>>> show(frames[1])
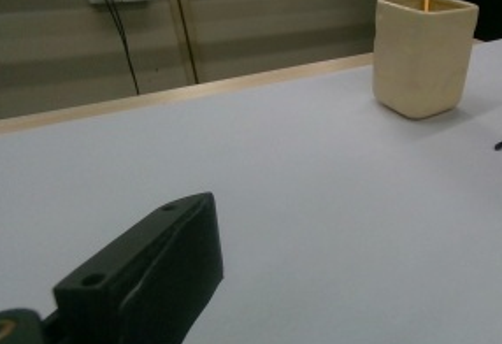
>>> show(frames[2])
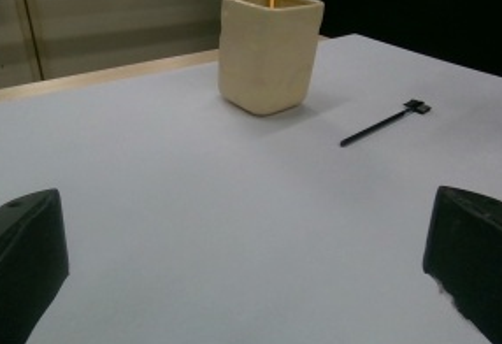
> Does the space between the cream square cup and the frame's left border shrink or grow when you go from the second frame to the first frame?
grow
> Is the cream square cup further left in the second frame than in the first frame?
yes
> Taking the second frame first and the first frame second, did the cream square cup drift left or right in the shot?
right
